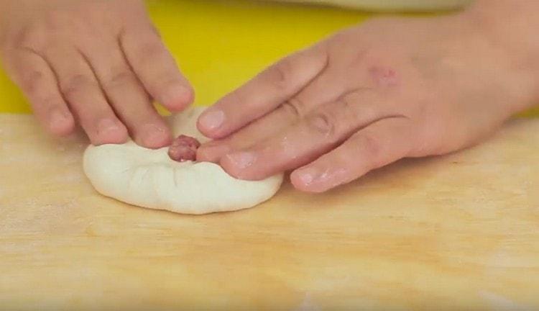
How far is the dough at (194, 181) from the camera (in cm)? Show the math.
Opposite edges: (83, 153), (282, 182)
Actual size ≈ 9.1 cm
Apparent size = sqrt((282 - 83)^2 + (182 - 153)^2) = 201 px
Focal length ≈ 1270 px
Depth = focal length * actual size / apparent size = 1270 * 9.1 / 201 = 57.5 cm
